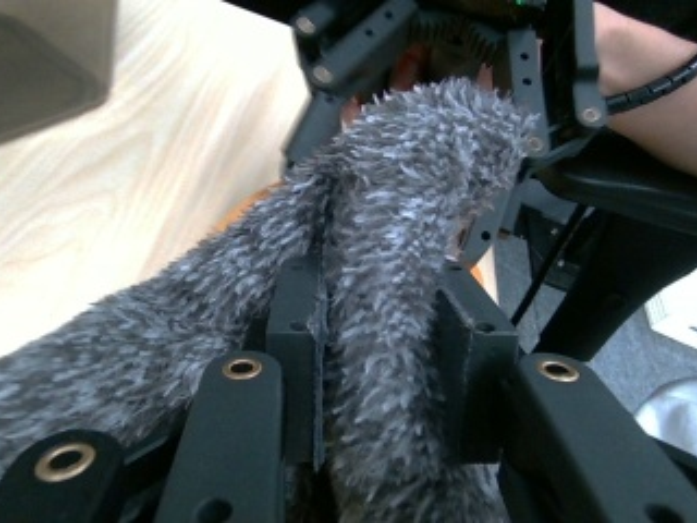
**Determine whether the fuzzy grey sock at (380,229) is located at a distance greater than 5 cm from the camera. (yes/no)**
Yes.

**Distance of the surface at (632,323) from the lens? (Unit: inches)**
Approximately 54.1 in.

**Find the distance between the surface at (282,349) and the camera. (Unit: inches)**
Approximately 3.0 in.

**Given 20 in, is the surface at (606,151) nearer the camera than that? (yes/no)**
Yes.

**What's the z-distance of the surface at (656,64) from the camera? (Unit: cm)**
Approximately 28.5 cm.

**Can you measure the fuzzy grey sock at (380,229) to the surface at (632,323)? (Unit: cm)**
Approximately 152.0 cm.

